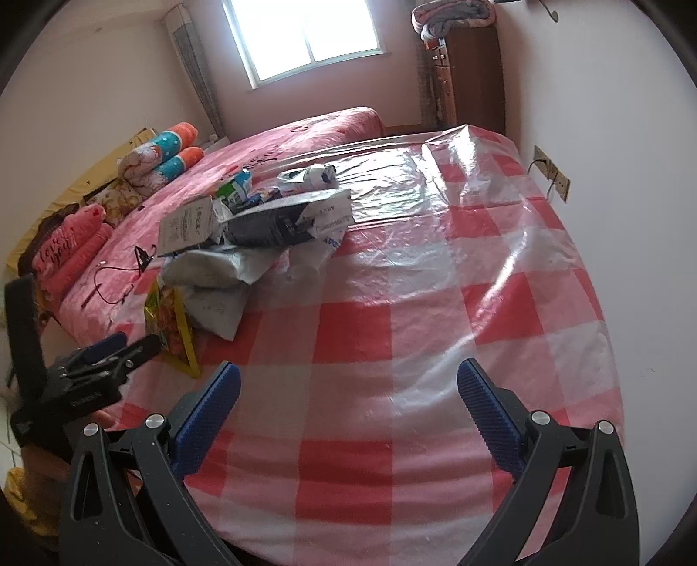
Tell me the distance from the camera to point 372,270. Give it in inches.
Answer:
9.2 inches.
Estimate the distance between the camera and point 504,253. Give it in inches.
Answer:
8.1 inches.
I want the one farther from the camera, point 178,278 or point 518,261.
Answer:
Point 178,278.
Estimate the camera's range to point 441,464. Give it in inches.
Answer:
4.7 inches.
